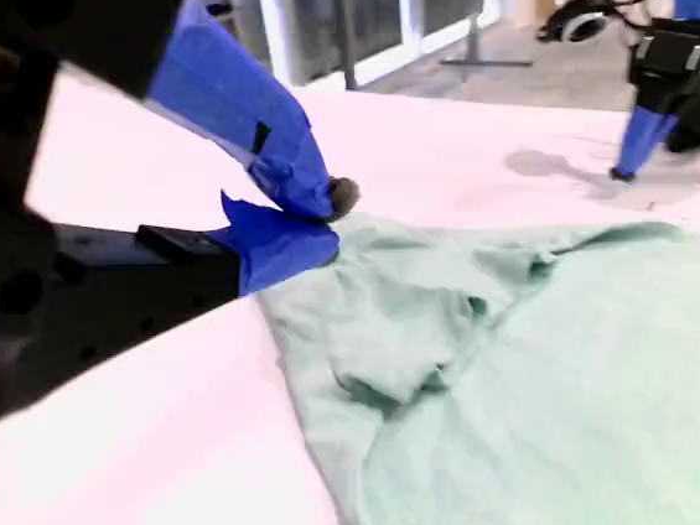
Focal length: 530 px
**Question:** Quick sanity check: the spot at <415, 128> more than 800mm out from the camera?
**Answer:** no

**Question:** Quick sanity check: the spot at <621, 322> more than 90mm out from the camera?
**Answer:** yes

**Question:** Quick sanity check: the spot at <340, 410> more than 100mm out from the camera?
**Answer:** yes

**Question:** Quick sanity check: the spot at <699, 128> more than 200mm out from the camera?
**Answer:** yes

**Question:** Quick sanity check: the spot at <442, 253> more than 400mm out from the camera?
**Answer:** no

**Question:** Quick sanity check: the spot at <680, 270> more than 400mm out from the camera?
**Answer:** no

